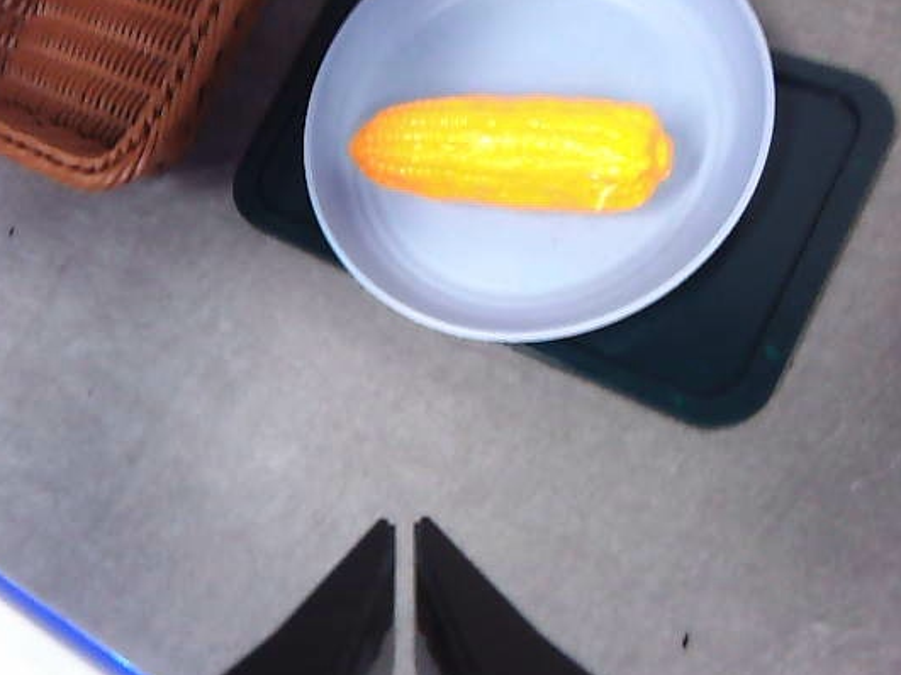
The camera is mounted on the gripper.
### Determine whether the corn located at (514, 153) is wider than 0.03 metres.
Yes.

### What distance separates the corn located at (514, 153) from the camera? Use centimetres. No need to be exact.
31 centimetres.

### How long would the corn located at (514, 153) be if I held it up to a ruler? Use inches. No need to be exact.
5 inches.

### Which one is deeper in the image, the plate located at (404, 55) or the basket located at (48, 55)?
The basket.

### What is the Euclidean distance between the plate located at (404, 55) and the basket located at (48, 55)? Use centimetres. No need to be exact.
21 centimetres.

